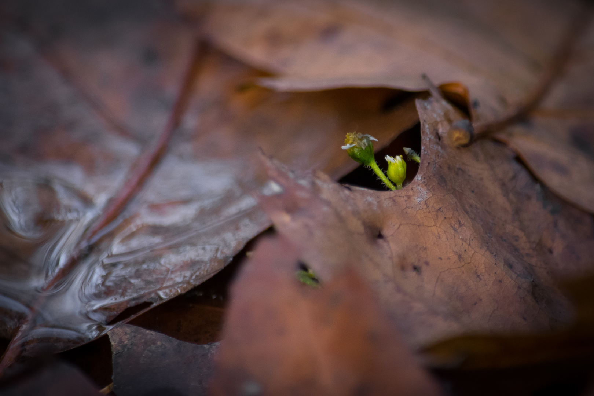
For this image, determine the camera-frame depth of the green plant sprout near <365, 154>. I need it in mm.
About 74 millimeters

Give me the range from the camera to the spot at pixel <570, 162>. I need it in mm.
About 79 millimeters

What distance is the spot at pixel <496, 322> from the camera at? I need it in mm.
About 58 millimeters

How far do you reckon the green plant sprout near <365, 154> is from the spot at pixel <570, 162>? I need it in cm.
About 4.2 centimeters

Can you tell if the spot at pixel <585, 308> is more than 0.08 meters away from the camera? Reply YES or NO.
NO

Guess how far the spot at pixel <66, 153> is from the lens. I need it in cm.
About 9.8 centimeters

